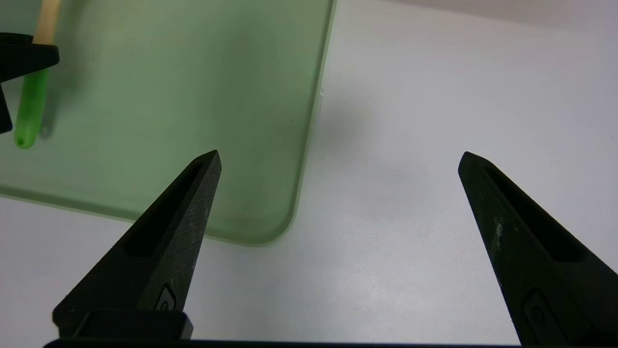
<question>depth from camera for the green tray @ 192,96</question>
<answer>around 26.9 cm</answer>
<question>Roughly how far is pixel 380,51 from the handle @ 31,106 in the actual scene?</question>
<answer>around 28.5 cm</answer>
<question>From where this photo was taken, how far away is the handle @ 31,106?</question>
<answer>around 24.5 cm</answer>
